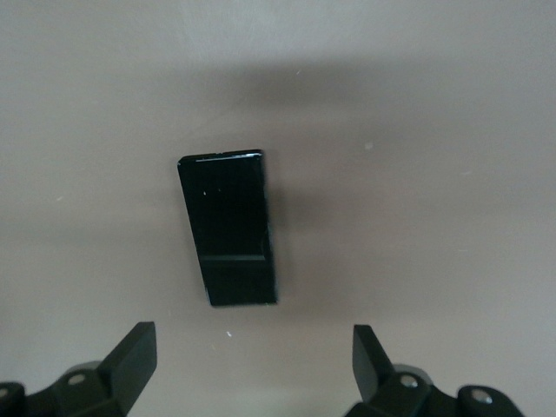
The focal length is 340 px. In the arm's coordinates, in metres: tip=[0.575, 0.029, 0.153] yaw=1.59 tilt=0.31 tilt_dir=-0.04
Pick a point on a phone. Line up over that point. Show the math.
Phone: at (230, 230)
Going straight down, the gripper lands at: (268, 208)
Error right in the picture ≈ -0.035 m
Error up in the picture ≈ -0.022 m
Picture right, in the arm's axes = (cos(yaw), sin(yaw)) = (cos(1.59), sin(1.59)) = (-0.019, 1.000)
Picture up, in the arm's axes = (-sin(yaw), cos(yaw)) = (-1.000, -0.019)
Move = error right × picture right + error up × picture up = -0.035 × (-0.019, 1.000) + (-0.022) × (-1.000, -0.019) = (0.023, -0.035) m
Target = tip + move = (0.575, 0.029) + (0.023, -0.035) = (0.598, -0.006) m
Distance to move = √(0.023² + (-0.035)²) = 0.042 m
Lined up already (within 0.02 m)? 0.042 ≥ 0.02, so no
